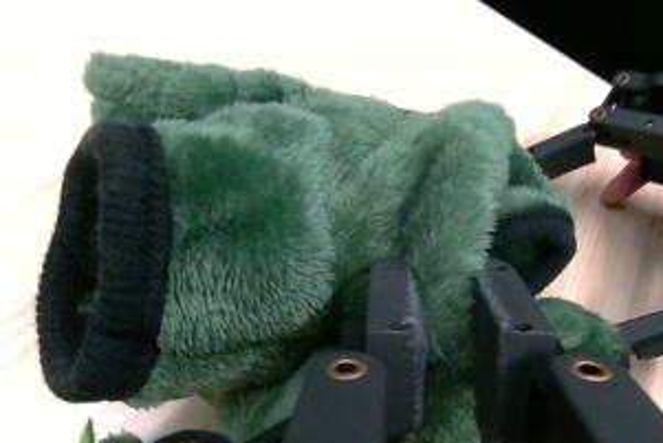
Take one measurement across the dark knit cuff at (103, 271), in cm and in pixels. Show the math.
Real span: about 5.0 cm
Edges: (88, 400), (122, 124)
Apparent span = sqrt((122 - 88)^2 + (400 - 124)^2) = 278 px
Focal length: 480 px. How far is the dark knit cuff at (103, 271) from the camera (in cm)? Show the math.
Depth = focal length * real span / apparent span = 480 * 5.0 / 278 = 8.6 cm
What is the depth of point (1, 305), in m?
0.150
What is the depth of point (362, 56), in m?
0.279
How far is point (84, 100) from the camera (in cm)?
20.2
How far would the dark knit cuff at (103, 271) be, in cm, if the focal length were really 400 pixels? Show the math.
Depth = focal length * real span / apparent span = 400 * 5.0 / 278 = 7.2 cm
